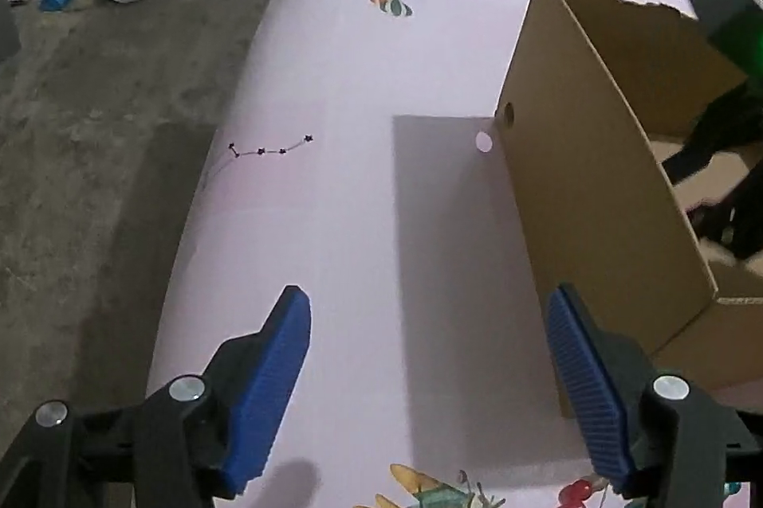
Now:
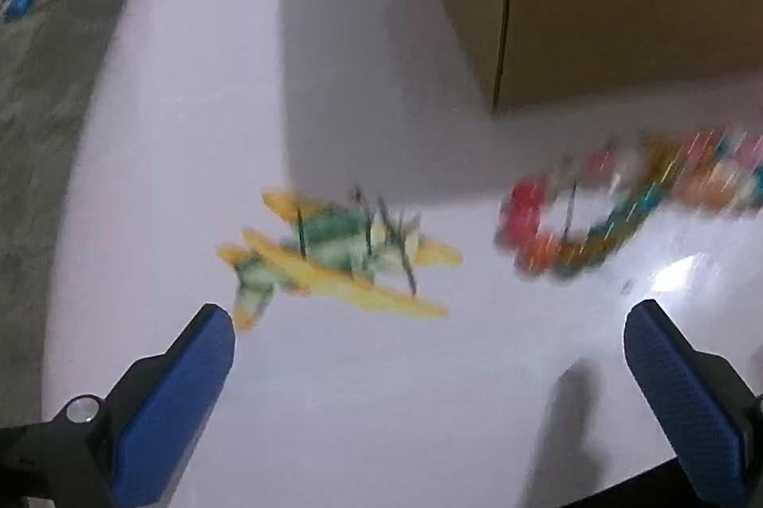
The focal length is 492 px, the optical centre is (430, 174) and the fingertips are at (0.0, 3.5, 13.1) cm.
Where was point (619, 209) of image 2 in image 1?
[632, 506]
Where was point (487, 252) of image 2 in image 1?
out of view
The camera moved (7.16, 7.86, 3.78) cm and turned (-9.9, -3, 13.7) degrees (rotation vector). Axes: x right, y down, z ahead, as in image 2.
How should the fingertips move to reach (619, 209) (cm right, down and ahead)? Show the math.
In image 1: (632, 506)
Lens distortion: too large to triangulate
Depth ≈ 14.5 cm
Right of the camera ≈ 5.9 cm
Down from the camera ≈ 1.1 cm
Offset = (right, down, depth) − fingertips = (5.9, 1.1, 14.5) − (0.0, 3.5, 13.1) = (5.9, -2.4, 1.4) cm
Is that point where the fingertips would close? no
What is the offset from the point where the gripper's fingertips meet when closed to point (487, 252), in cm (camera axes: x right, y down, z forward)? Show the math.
In image 1: out of view, so can't triangulate
Depth ≈ 14.2 cm
Right of the camera = (x − centre x) × depth ÷ focal length = (487 − 430) × 14.2 ÷ 492 = 1.6 cm
Down from the camera = (y − centre y) × depth ÷ focal length = (252 − 174) × 14.2 ÷ 492 = 2.3 cm
Offset = (right, down, depth) − fingertips = (1.6, 2.3, 14.2) − (0.0, 3.5, 13.1) = (1.6, -1.2, 1.1) cm
Is that point where the fingertips would close? maybe
